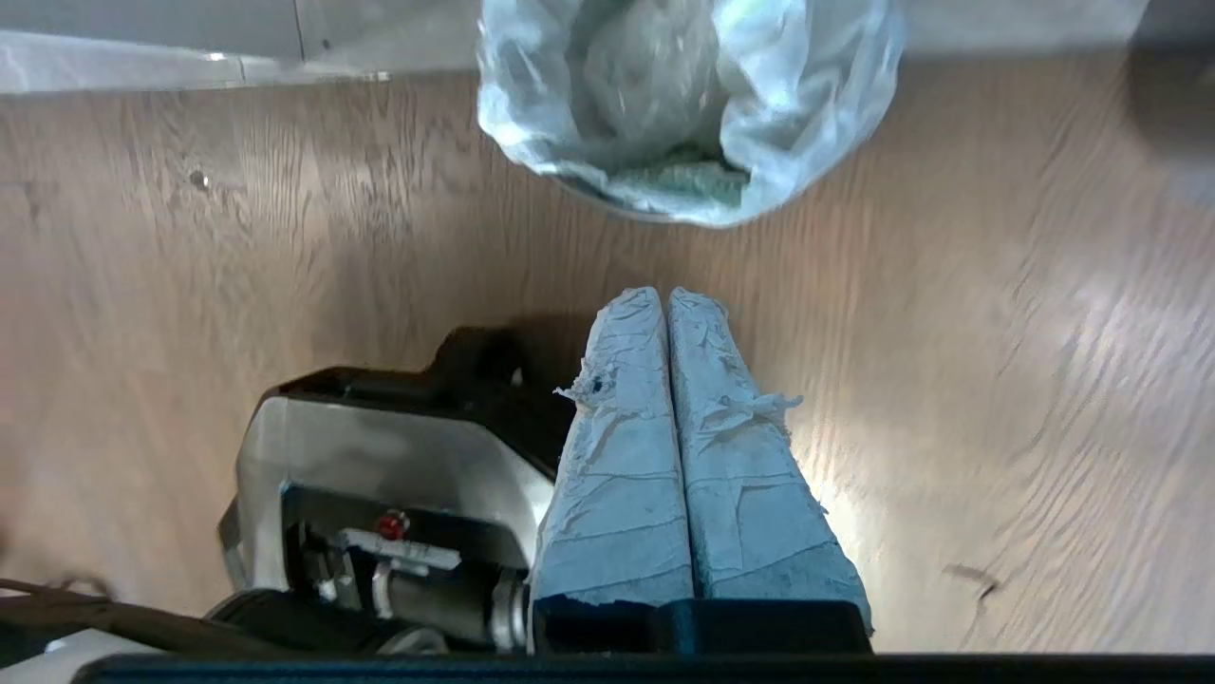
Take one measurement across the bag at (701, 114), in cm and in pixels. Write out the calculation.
Real span ≈ 21.4 cm
Opposite edges: (477, 114), (884, 114)
Apparent span = 884 - 477 = 407 px
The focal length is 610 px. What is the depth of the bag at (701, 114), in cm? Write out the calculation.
Distance from the camera = focal length · real span / apparent span = 610 · 21.4 / 407 = 32.1 cm
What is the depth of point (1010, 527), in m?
0.62
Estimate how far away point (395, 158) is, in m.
0.72
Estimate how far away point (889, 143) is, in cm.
54.1
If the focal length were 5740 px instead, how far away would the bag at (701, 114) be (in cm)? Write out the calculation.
Distance from the camera = focal length · real span / apparent span = 5740 · 21.4 / 407 = 301.8 cm
